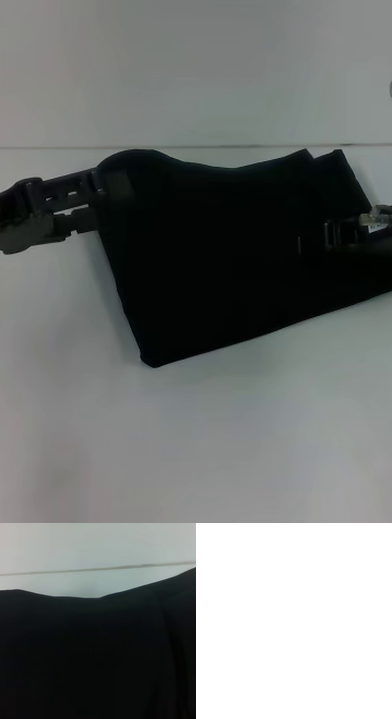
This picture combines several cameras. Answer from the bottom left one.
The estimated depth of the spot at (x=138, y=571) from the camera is 303 millimetres.
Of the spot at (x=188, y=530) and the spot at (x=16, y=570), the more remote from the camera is the spot at (x=16, y=570).
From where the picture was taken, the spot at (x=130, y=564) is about 313 millimetres away.
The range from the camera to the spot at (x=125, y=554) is 325 millimetres.
